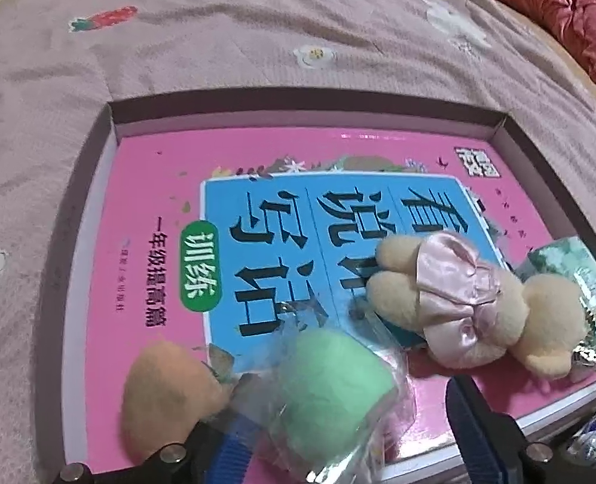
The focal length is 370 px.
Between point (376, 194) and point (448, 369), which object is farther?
point (376, 194)

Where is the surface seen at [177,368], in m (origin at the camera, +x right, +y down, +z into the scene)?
(-0.037, 0.036, 0.100)

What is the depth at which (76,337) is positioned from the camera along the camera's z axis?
13.6cm

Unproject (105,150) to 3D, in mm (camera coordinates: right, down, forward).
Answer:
(-118, -57, 197)

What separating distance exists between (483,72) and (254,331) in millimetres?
353

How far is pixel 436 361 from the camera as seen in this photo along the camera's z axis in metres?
0.15

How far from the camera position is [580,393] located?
0.460ft

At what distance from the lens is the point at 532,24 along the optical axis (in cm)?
63.4

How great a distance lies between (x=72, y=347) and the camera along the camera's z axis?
0.429 ft

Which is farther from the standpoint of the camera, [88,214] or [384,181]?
[384,181]

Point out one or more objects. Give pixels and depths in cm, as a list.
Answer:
- pink book [142,202]: 18.8 cm
- shallow box tray [303,107]: 23.3 cm
- pink satin dress [459,304]: 13.8 cm
- orange plush [166,400]: 9.6 cm

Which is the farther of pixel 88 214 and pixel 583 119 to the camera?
pixel 583 119

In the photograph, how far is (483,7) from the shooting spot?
0.48 metres

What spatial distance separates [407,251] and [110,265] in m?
0.14

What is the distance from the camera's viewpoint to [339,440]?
0.321 feet

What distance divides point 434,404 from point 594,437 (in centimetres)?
8.2

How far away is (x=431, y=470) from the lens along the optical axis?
4.30 inches

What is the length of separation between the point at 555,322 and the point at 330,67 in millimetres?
253
